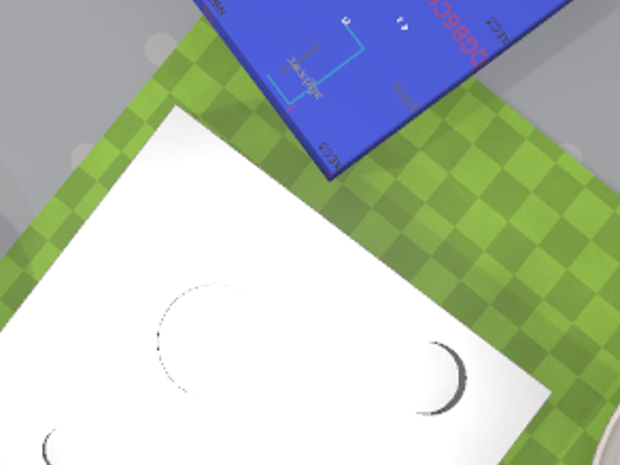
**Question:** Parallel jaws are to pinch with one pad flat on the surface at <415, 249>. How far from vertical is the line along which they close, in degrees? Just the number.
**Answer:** 0

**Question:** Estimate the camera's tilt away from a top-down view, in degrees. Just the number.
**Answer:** 7

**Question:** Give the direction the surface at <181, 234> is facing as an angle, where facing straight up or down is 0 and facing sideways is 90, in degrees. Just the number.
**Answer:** 0

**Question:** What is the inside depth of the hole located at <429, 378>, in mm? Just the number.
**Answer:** 15

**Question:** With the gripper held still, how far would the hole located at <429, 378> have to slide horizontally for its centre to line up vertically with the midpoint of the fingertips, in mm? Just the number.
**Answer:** 100

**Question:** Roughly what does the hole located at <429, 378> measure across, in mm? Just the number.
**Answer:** 30

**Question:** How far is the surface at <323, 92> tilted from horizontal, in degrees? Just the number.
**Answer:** 0

